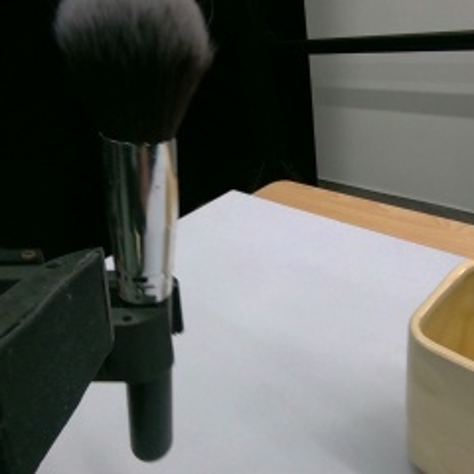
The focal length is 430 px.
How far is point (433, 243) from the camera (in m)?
0.482
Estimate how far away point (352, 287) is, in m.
0.411
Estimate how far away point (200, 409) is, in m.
0.316
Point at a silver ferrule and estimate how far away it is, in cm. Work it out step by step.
Pixel: (141, 164)
Opposite edges: (109, 220), (174, 220)
Span in the image = 174 - 109 = 65 px
Real span ≈ 1.8 cm
Depth = focal length × real span / span in the image = 430 × 1.8 / 65 = 11.9 cm
